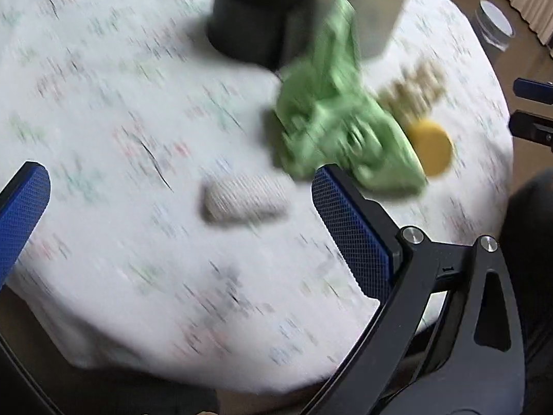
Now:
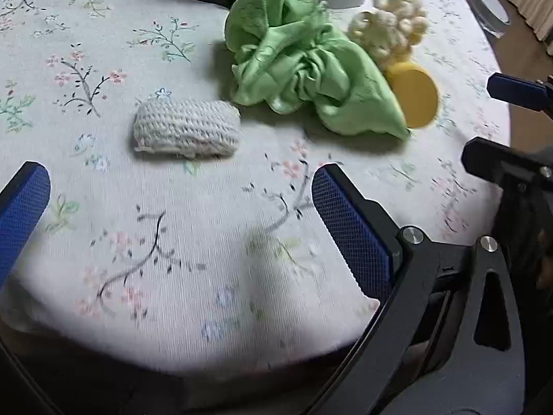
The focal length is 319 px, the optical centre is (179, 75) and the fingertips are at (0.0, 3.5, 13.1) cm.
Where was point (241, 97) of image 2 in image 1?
[296, 170]
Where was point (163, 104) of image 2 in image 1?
[234, 182]
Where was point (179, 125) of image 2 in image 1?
[249, 200]
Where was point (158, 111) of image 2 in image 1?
[231, 189]
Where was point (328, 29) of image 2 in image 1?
[366, 103]
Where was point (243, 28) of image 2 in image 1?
[293, 103]
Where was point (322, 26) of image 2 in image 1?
[362, 103]
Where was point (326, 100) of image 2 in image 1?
[363, 165]
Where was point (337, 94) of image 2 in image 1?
[373, 161]
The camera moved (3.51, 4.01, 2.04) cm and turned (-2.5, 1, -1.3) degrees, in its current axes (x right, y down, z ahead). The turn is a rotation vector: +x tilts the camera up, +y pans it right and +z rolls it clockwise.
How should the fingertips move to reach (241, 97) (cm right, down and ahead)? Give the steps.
Match in image 1: (296, 170)
Lens distortion: too large to triangulate
Depth by eye ≈ 16.7 cm
Right of the camera = (x − centre x) × depth / focal length = (241 − 179) × 16.7 / 319 = 3.2 cm
Down from the camera = (y − centre y) × depth / focal length = (97 − 75) × 16.7 / 319 = 1.2 cm
Offset = (right, down, depth) − fingertips = (3.2, 1.2, 16.7) − (0.0, 3.5, 13.1) = (3.2, -2.3, 3.6) cm
Is that point where the fingertips would close? no
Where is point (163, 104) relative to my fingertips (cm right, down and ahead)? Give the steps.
Match in image 1: (234, 182)
Lens distortion: too large to triangulate
Depth by eye ≈ 16.1 cm
Right of the camera = (x − centre x) × depth / focal length = (163 − 179) × 16.1 / 319 = -0.8 cm
Down from the camera = (y − centre y) × depth / focal length = (104 − 75) × 16.1 / 319 = 1.5 cm
Offset = (right, down, depth) − fingertips = (-0.8, 1.5, 16.1) − (0.0, 3.5, 13.1) = (-0.8, -2.0, 3.0) cm
Is that point where the fingertips would close? no
